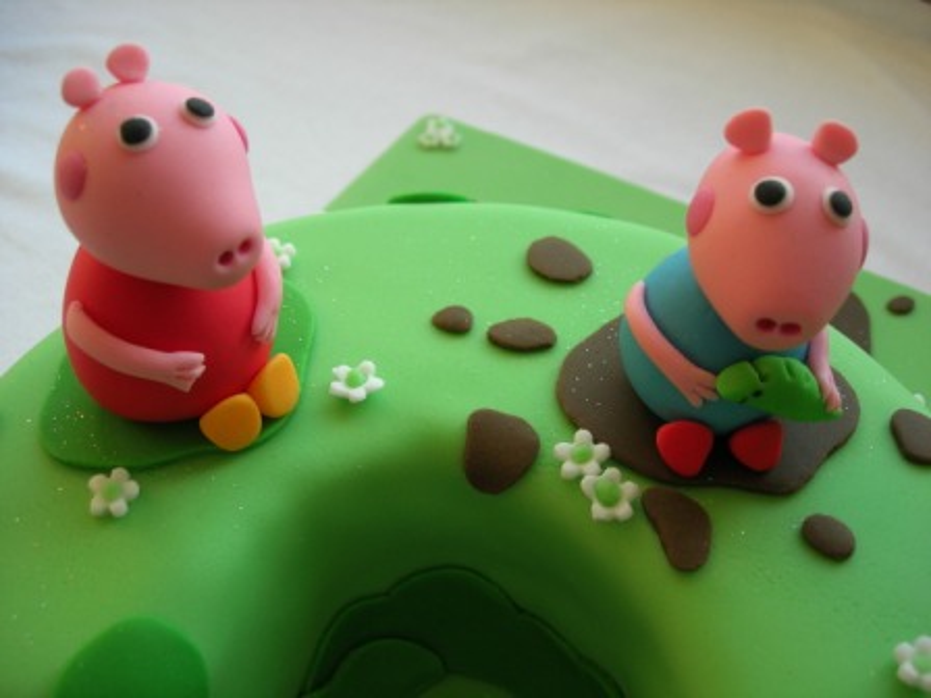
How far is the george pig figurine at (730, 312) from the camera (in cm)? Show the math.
Opposite edges: (758, 107), (694, 476)
Real size ≈ 7.4 cm
Size in the image = √((758 − 694)² + (476 − 107)²) = 375 px
Focal length ≈ 1020 px
Distance from the camera = focal length × real size / size in the image = 1020 × 7.4 / 375 = 20.1 cm
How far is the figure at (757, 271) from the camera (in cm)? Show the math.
Opposite edges: (756, 109), (693, 478)
Real size ≈ 7.4 cm
Size in the image = √((756 − 693)² + (478 − 109)²) = 374 px
Distance from the camera = focal length × real size / size in the image = 1020 × 7.4 / 374 = 20.2 cm
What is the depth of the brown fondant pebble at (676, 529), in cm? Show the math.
Opposite edges: (652, 486), (694, 571)
Real size ≈ 2.0 cm
Size in the image = √((694 − 652)² + (571 − 486)²) = 95 px
Distance from the camera = focal length × real size / size in the image = 1020 × 2.0 / 95 = 21.5 cm
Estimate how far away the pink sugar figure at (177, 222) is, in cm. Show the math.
Opposite edges: (143, 48), (207, 440)
Real size ≈ 7.7 cm
Size in the image = √((207 − 143)² + (440 − 48)²) = 397 px
Distance from the camera = focal length × real size / size in the image = 1020 × 7.7 / 397 = 19.8 cm
